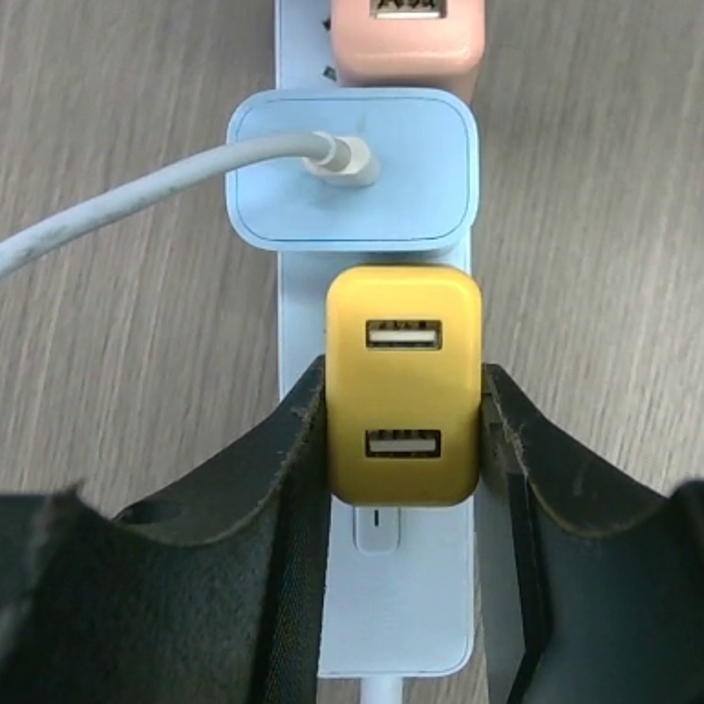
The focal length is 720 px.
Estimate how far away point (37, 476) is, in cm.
20.4
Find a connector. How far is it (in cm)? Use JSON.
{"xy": [408, 19], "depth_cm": 11.6}
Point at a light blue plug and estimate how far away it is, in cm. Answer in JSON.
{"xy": [419, 132], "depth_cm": 11.8}
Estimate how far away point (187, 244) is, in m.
0.199
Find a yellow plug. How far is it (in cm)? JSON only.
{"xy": [403, 348], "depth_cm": 11.8}
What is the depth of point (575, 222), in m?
0.186
